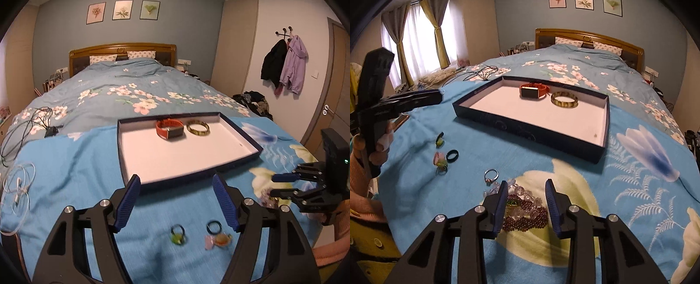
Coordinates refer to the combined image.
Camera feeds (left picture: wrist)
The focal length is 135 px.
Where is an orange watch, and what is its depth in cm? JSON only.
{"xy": [169, 129], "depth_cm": 29.0}
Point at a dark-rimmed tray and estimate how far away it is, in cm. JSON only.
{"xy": [240, 135], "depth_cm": 33.5}
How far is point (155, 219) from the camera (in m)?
0.157
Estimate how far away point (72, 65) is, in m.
1.397
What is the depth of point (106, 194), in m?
0.173
